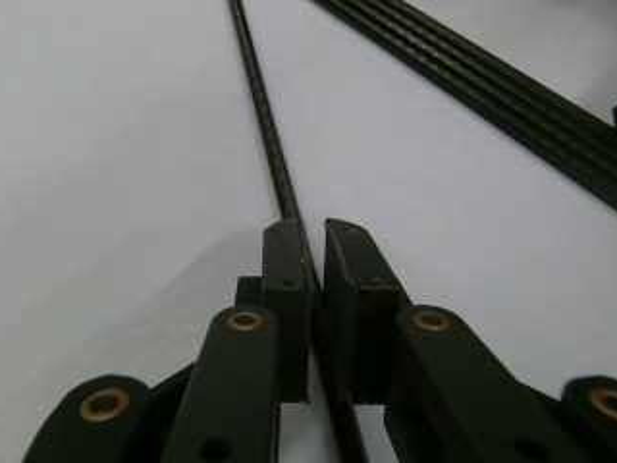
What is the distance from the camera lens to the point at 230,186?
0.403ft

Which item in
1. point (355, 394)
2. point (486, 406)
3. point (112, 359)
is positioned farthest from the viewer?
point (112, 359)

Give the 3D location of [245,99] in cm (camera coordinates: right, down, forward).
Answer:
(-2.1, -4.3, 13.5)

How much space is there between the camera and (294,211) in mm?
121

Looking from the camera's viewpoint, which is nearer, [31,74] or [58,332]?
[58,332]

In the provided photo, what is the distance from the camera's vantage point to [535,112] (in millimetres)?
140

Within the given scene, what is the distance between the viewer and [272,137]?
5.10 inches

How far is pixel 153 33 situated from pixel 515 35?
5.13 inches

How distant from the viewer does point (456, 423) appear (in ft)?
0.16

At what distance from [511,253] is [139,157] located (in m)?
0.11

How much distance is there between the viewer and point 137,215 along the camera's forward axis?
0.12m

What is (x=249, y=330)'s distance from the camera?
65 millimetres

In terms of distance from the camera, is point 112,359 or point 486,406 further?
point 112,359

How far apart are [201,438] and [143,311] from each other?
0.221 ft

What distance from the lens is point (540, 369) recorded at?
112 mm

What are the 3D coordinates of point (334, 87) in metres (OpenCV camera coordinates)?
(0.008, -0.048, 0.140)

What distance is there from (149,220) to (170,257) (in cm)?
1.3
